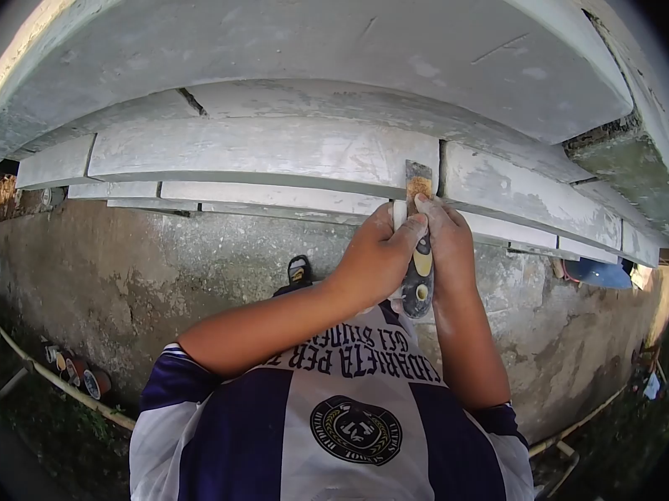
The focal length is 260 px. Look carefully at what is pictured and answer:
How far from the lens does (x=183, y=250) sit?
1.37 metres

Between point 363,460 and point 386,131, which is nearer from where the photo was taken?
point 363,460

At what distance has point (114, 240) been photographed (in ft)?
4.62

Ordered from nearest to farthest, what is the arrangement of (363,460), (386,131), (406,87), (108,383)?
1. (406,87)
2. (363,460)
3. (386,131)
4. (108,383)

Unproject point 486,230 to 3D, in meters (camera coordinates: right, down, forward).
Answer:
(0.411, -0.055, 0.604)

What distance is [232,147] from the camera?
0.997 ft

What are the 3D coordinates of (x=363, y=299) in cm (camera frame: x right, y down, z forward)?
(2.6, 4.5, 22.9)

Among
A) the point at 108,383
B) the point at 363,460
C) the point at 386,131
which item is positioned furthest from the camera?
the point at 108,383

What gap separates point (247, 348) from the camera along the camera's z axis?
24.2cm

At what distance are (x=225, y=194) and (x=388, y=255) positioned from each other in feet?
1.62

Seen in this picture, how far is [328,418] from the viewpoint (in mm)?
178

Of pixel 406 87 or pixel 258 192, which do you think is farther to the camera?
pixel 258 192

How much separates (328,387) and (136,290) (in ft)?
6.00

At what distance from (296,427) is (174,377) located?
6.23 inches

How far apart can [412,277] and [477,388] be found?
182 millimetres

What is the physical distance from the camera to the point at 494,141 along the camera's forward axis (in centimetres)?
26.8

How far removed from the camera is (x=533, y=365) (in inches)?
62.22

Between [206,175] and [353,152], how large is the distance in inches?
8.99

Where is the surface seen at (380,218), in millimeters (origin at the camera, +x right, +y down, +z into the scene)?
(46, -32, 255)

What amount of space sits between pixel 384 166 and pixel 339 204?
0.29 metres

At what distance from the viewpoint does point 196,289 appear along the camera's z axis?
1.41m

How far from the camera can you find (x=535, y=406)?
1.61m
